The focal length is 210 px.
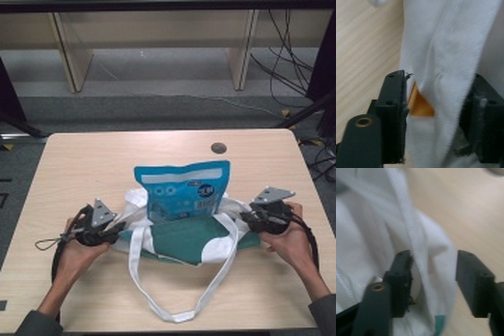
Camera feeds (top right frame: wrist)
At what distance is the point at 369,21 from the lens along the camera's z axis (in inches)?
8.12

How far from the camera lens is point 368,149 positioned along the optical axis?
59mm

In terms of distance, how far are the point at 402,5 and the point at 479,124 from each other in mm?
168

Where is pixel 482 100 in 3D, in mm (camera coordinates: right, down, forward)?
(23, 6, 78)

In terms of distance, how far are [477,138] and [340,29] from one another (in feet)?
0.587

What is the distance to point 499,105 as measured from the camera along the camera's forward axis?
7.5 centimetres

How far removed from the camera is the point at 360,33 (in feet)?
0.658

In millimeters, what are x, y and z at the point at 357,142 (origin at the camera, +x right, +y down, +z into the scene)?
(-18, 17, 62)

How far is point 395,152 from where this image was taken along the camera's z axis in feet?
0.265

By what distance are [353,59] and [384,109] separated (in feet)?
0.400

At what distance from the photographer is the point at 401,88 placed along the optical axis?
0.300 ft

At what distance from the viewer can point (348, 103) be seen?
0.163 metres

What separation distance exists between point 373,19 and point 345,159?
17.5 centimetres

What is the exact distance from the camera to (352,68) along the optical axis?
0.180m

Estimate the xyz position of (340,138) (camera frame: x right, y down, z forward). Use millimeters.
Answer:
(-56, 38, 150)

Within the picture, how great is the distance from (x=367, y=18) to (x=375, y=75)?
7.3 centimetres

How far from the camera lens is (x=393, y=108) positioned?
7.6cm
